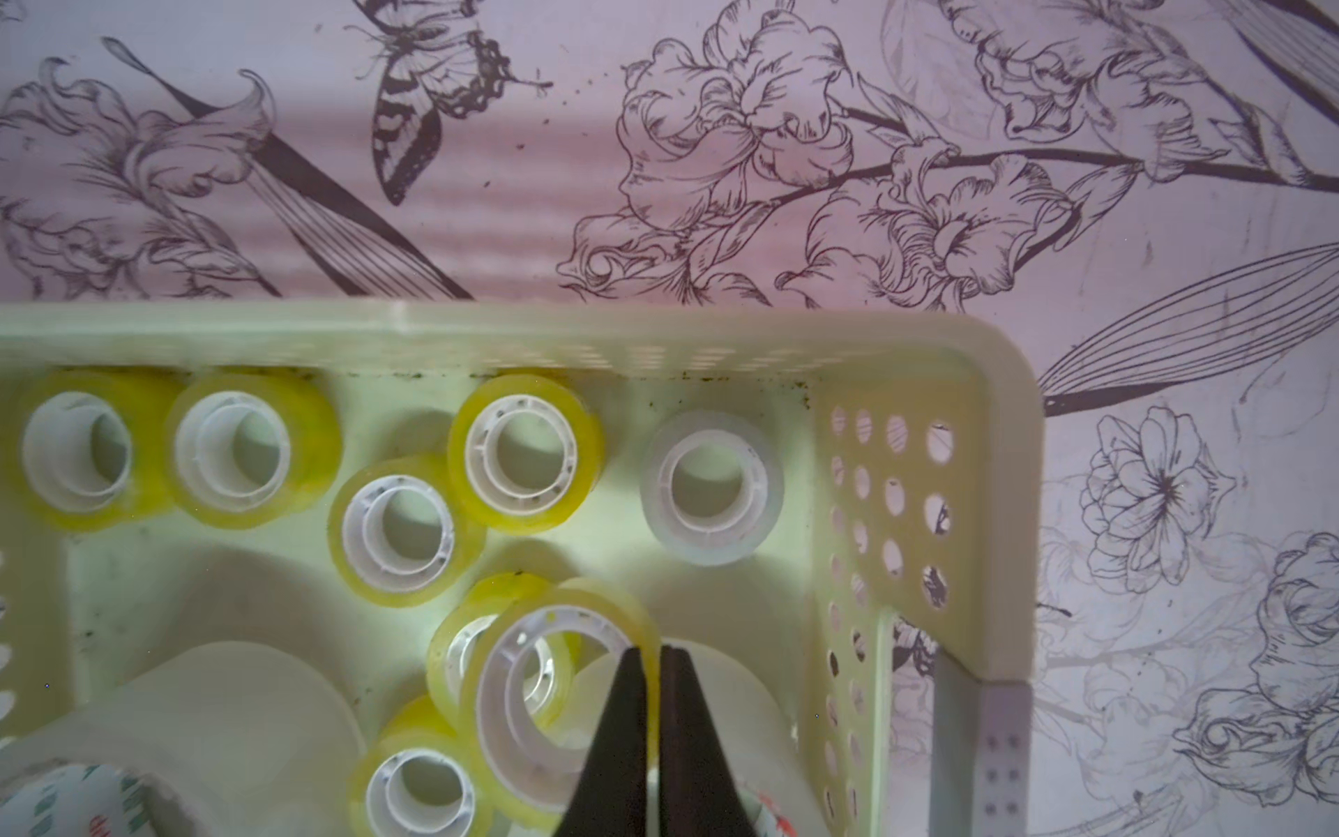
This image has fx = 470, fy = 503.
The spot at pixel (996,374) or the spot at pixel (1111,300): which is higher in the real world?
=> spot at pixel (996,374)
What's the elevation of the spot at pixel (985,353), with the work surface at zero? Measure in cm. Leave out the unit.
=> 8.3
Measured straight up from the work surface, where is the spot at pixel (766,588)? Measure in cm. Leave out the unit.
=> 0.0
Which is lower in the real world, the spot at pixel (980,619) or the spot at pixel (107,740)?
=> spot at pixel (107,740)
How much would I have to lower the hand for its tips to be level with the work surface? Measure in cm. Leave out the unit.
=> 7.9
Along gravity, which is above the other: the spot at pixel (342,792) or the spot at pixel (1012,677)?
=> spot at pixel (1012,677)
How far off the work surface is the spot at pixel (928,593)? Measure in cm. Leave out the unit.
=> 6.7
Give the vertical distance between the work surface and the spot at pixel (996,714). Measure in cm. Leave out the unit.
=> 8.3
